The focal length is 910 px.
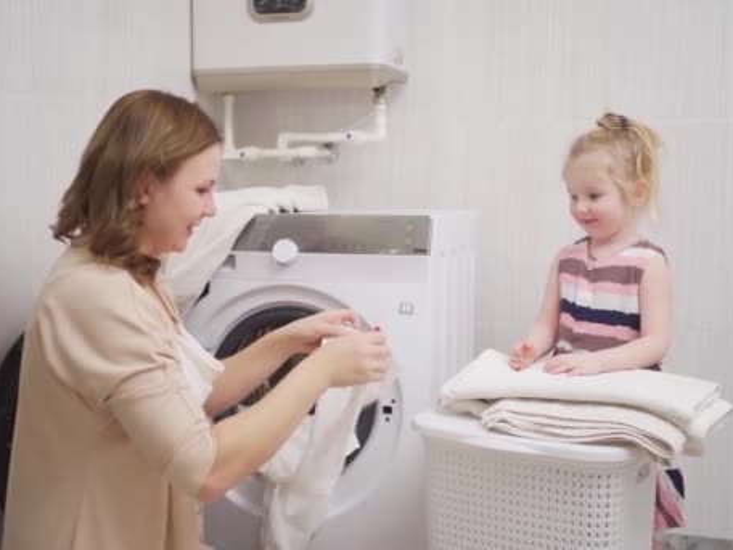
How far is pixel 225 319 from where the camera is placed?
1.97 metres

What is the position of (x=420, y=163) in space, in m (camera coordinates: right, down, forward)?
(0.14, -0.29, 2.38)

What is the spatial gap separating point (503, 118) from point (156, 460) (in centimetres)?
146

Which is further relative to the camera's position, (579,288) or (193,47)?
(193,47)

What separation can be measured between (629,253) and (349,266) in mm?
553

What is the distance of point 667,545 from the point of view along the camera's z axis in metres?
2.21

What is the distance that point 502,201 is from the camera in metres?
2.31

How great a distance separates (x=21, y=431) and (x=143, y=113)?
46cm

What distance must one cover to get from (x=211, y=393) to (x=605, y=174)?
827mm

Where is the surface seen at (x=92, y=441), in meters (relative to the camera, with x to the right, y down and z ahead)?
(-0.36, 0.22, 1.19)

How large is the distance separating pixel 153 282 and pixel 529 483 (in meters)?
0.67

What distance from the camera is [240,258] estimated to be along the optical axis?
6.38 ft

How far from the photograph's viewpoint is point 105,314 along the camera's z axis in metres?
1.12

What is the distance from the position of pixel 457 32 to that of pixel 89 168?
1348 millimetres

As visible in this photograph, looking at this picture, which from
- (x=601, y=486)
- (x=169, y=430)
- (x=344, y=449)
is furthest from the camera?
(x=344, y=449)

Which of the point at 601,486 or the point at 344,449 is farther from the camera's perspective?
the point at 344,449

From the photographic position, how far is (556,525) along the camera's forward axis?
4.73 feet

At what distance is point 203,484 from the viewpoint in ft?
3.70

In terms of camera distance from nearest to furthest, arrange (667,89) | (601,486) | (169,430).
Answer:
1. (169,430)
2. (601,486)
3. (667,89)

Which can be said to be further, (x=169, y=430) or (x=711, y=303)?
(x=711, y=303)

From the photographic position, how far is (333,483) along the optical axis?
5.61 feet

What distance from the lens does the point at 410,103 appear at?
7.79 feet

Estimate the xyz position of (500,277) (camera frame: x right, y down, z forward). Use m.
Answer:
(0.34, 0.01, 2.33)
